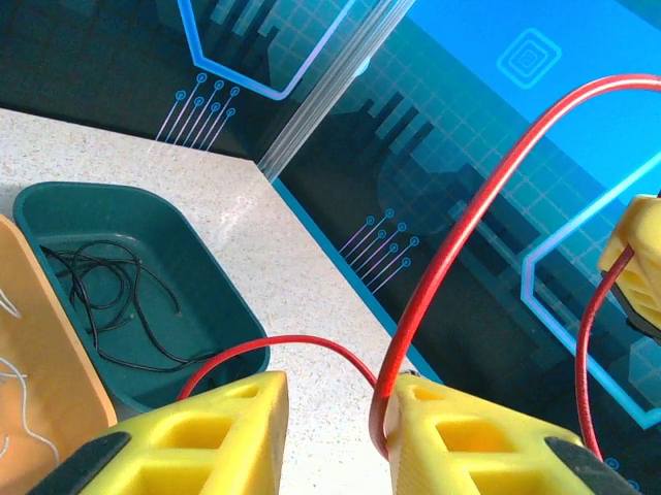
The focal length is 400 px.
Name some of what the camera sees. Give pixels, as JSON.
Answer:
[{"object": "red cable", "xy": [485, 201]}]

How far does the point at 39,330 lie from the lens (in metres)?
0.280

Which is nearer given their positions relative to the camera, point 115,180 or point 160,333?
point 160,333

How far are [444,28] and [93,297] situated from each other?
0.697 meters

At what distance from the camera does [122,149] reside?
1.897 feet

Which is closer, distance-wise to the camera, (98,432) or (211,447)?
(211,447)

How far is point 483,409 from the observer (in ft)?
0.237

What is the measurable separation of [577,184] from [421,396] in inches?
26.18

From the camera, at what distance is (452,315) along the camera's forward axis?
28.49 inches

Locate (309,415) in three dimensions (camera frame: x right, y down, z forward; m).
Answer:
(-0.024, 0.191, 0.455)

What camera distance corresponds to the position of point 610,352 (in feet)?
1.973

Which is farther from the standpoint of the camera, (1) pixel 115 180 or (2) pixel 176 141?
(2) pixel 176 141

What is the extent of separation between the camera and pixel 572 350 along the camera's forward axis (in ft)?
2.067

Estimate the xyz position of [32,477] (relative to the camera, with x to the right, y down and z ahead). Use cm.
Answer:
(-19.1, 14.8, 25.5)

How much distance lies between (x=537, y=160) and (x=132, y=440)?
2.331 ft

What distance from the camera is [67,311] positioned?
28.0 centimetres

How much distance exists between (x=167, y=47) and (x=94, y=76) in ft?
0.346

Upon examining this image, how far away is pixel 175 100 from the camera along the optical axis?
63.2cm
